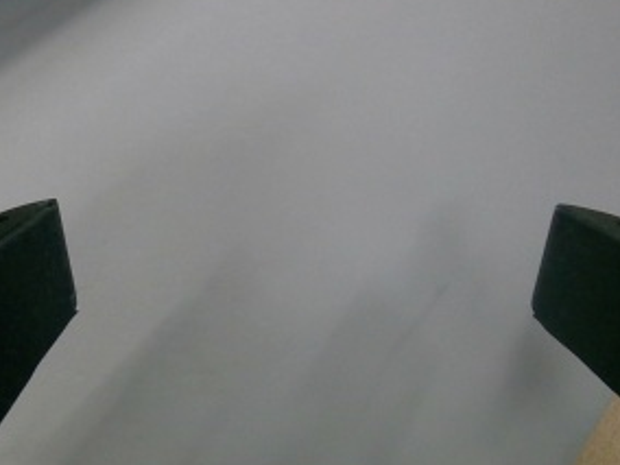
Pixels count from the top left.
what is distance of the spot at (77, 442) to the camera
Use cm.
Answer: 11.1 cm
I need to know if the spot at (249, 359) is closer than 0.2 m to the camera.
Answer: yes
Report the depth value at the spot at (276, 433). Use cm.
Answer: 11.4 cm
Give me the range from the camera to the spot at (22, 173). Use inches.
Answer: 5.7 in
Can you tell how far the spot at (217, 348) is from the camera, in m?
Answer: 0.122 m
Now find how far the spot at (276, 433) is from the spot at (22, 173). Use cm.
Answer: 11.1 cm
